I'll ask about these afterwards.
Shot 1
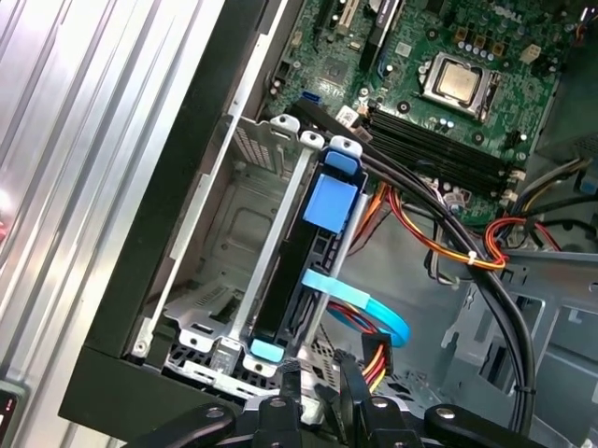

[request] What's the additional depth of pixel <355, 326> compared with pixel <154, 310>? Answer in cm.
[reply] Roughly 5.0 cm.
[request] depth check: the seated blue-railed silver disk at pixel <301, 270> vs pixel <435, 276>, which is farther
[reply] Pixel <435, 276>.
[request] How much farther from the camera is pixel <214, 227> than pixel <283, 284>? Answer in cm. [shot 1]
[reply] Roughly 14.6 cm.
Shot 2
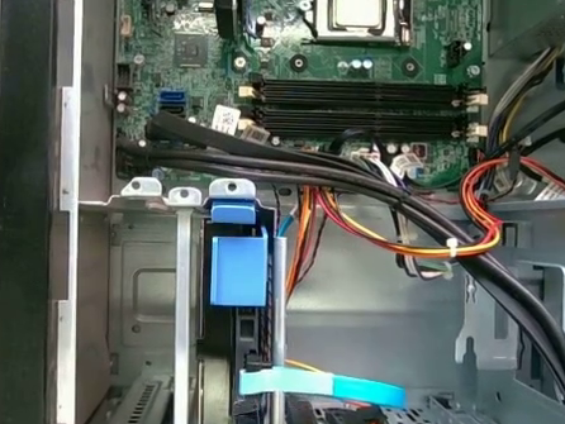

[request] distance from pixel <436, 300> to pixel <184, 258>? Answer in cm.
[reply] Roughly 22.9 cm.
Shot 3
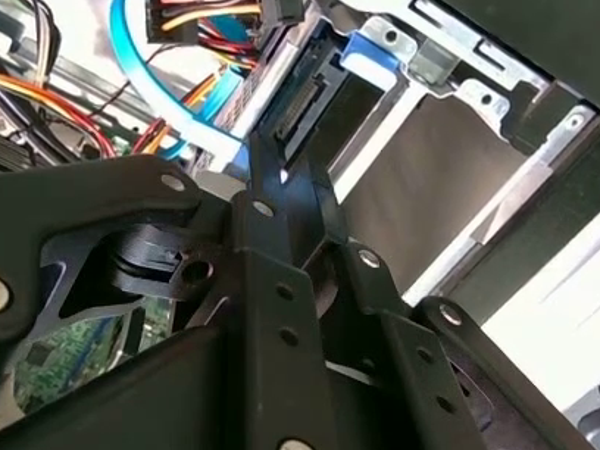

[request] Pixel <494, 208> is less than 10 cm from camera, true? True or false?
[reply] False.
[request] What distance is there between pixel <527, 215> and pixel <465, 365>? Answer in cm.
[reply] Roughly 8.7 cm.
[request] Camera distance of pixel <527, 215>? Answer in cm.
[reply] Roughly 18.5 cm.
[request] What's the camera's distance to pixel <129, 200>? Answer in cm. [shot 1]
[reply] Roughly 34.8 cm.
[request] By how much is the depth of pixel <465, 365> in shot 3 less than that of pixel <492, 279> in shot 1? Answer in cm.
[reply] 13.8 cm.
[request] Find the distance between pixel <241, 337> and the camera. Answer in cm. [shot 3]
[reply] Roughly 8.1 cm.
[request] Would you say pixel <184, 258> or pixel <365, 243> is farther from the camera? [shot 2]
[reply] Pixel <365, 243>.
